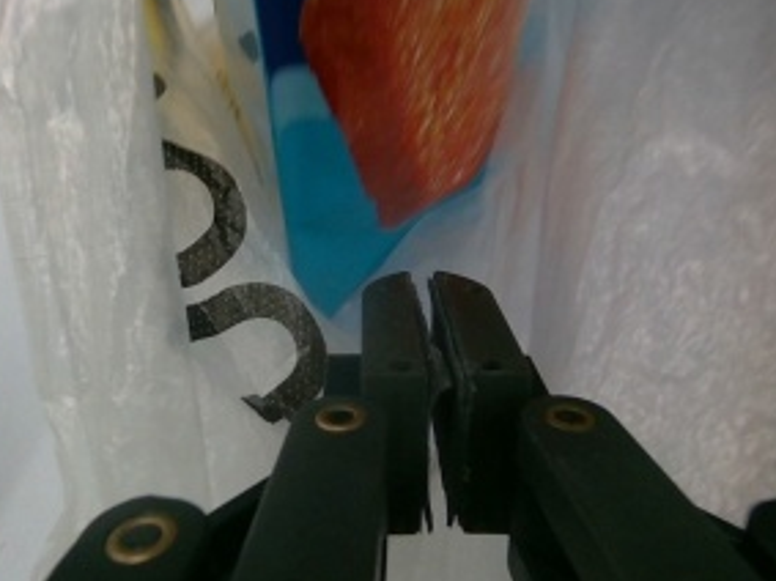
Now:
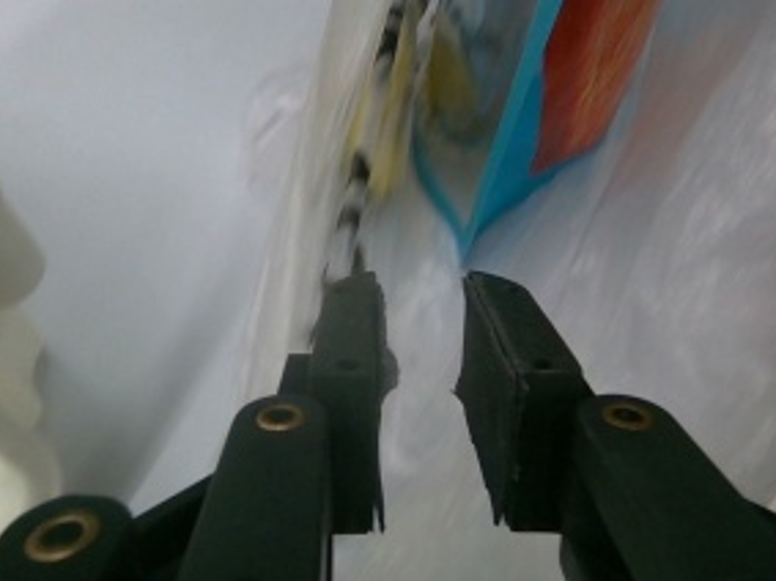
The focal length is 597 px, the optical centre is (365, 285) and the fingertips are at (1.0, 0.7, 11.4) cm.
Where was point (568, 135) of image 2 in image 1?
[421, 179]
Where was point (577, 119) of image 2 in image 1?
[425, 159]
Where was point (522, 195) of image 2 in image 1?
[384, 253]
